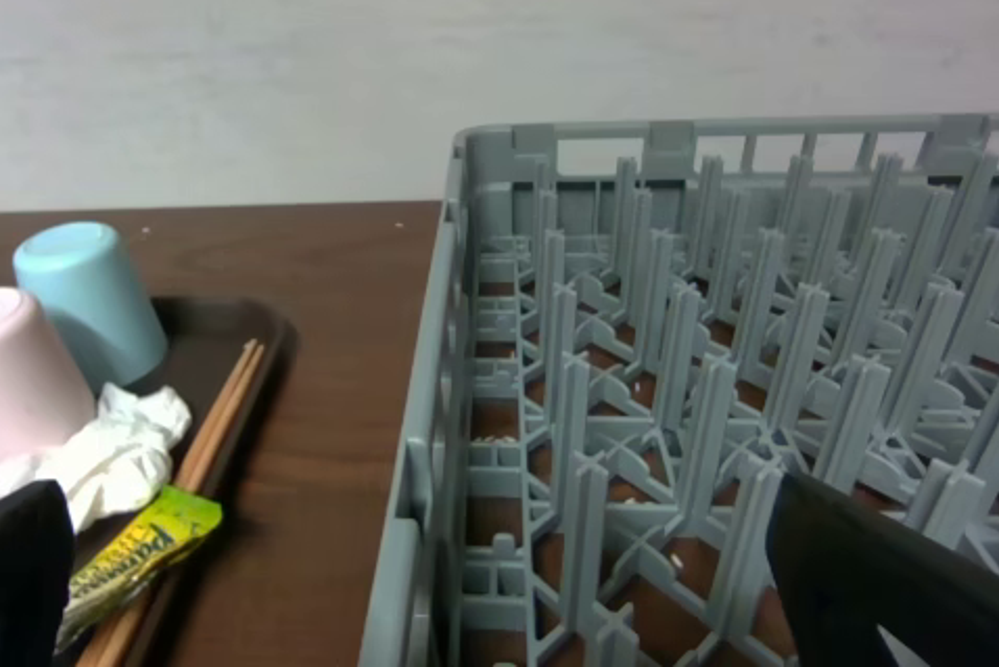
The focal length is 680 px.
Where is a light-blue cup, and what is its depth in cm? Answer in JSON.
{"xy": [76, 270], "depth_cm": 36.5}
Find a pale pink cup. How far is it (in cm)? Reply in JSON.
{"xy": [9, 404], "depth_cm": 31.5}
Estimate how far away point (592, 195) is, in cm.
48.1
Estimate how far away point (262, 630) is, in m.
0.264
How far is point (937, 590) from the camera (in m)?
0.064
